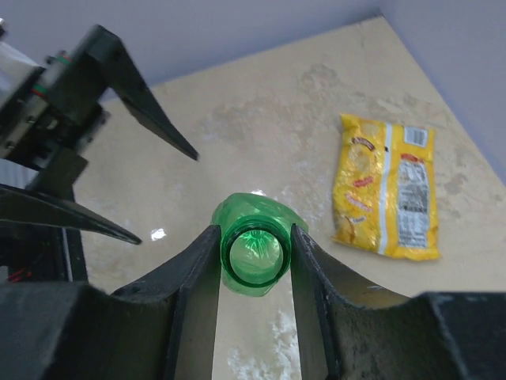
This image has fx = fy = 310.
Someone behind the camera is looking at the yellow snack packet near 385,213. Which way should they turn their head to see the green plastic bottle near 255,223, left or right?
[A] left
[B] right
A
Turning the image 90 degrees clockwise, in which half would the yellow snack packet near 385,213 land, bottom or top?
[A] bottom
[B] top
A
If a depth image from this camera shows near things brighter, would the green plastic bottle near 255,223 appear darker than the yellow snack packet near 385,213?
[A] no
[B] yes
A
